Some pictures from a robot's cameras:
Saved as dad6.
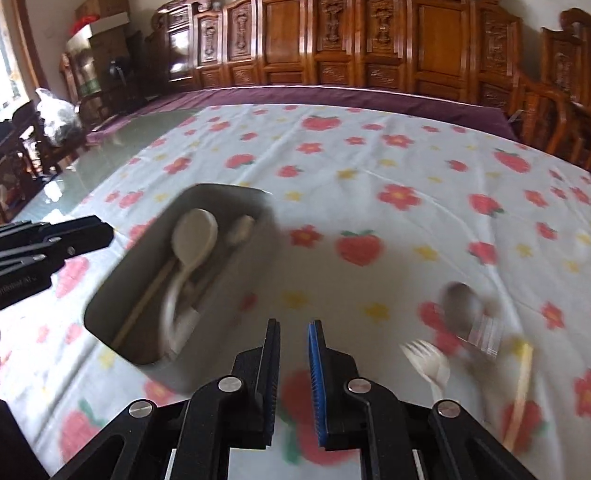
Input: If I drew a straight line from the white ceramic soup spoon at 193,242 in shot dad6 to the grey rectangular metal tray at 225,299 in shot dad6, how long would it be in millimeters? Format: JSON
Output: {"estimate_mm": 93}
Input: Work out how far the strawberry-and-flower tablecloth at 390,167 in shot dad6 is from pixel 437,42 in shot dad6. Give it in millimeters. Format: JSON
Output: {"estimate_mm": 941}
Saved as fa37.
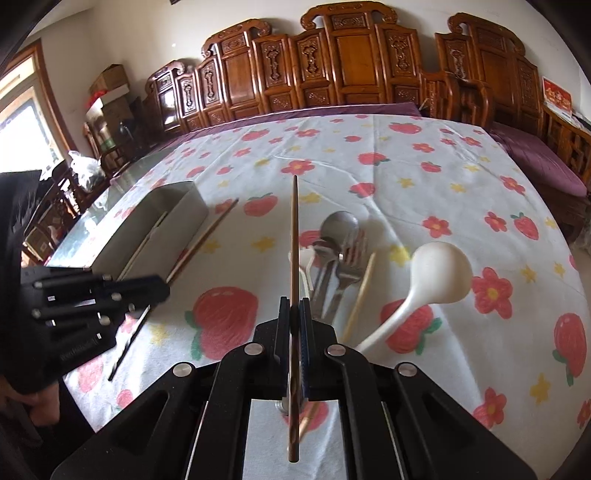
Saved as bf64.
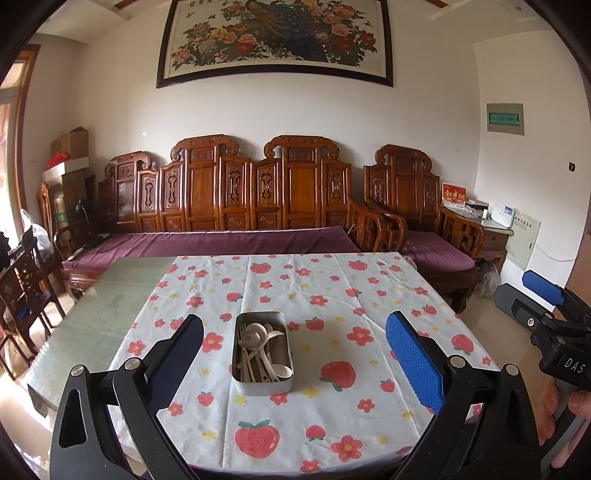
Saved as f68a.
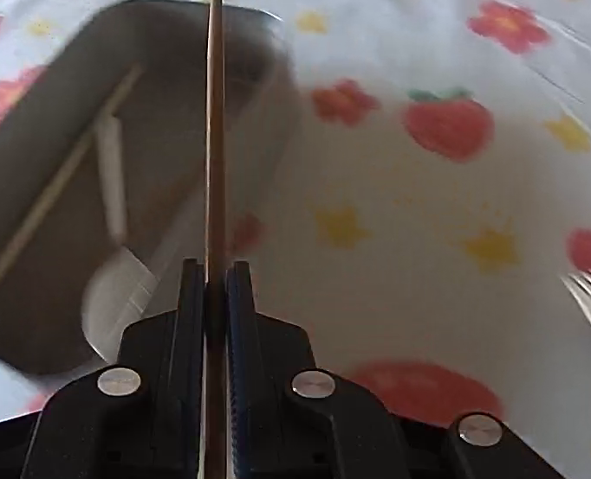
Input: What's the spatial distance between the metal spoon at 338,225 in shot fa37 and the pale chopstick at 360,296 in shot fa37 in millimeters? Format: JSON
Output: {"estimate_mm": 82}
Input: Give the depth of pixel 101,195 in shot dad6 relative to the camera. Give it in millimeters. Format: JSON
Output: {"estimate_mm": 475}
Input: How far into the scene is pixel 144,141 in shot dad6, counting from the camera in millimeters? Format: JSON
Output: {"estimate_mm": 639}
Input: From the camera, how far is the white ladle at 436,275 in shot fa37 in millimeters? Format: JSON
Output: {"estimate_mm": 137}
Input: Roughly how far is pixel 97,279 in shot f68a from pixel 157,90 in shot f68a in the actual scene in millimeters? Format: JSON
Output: {"estimate_mm": 139}
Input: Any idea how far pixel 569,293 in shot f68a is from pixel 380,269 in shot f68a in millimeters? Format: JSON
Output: {"estimate_mm": 91}
